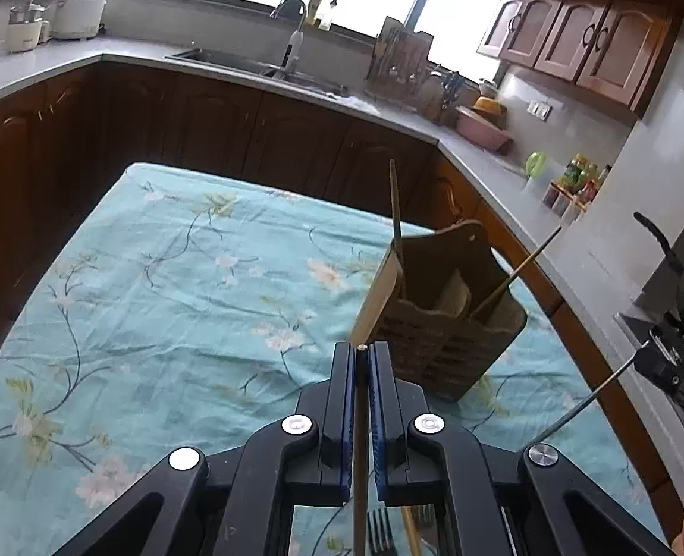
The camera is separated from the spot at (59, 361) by 10 in.
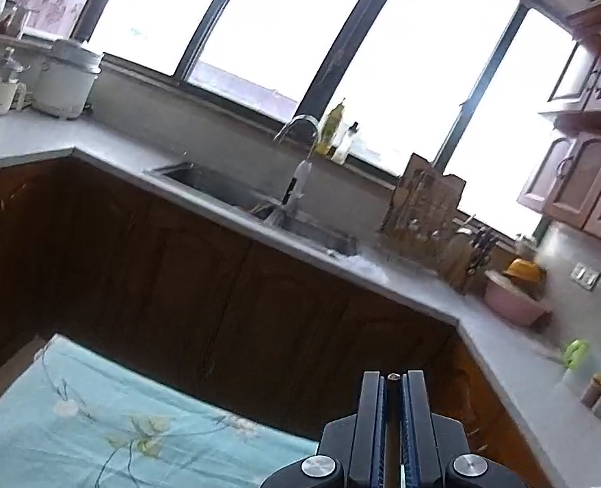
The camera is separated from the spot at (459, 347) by 48 in.
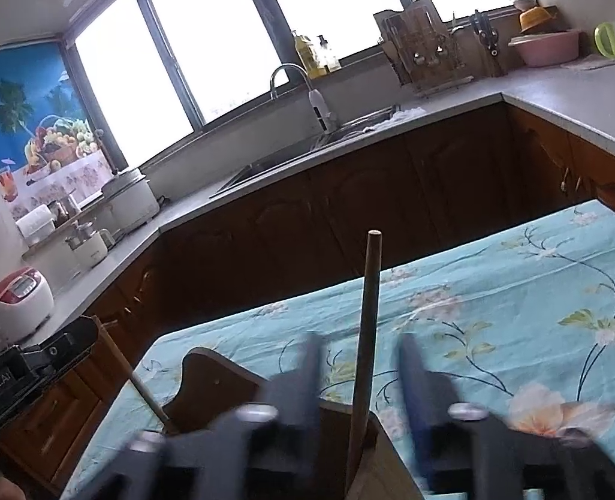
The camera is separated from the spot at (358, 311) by 18 in.
